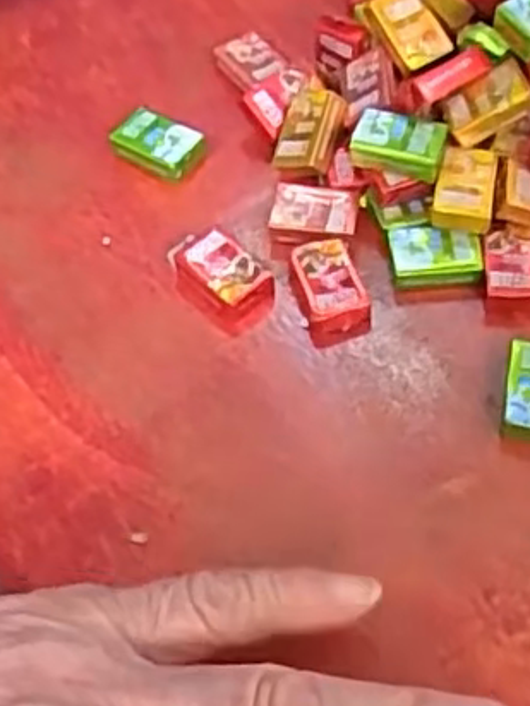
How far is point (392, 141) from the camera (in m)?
0.282
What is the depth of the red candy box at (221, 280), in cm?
28.1
